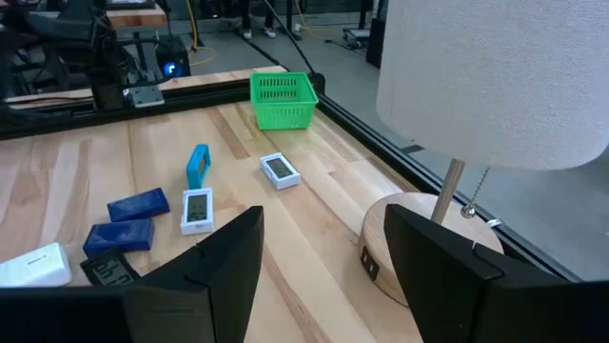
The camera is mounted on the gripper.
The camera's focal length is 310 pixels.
shallower of the spot at (305,172) and the blue rectangles near (138,206): the blue rectangles near (138,206)
straight-line distance the blue rectangles near (138,206) to the spot at (41,107): 35.1 centimetres
spatial distance the spot at (40,192) to the spot at (558,47): 53.1 centimetres
closest to lens, the spot at (41,107) or the spot at (80,235): the spot at (80,235)
foreground pick, the spot at (558,47) vs the spot at (40,192): the spot at (558,47)
the spot at (234,13) distance from lens: 454.2 centimetres
spatial distance the spot at (80,235) to the spot at (27,164): 20.0 centimetres
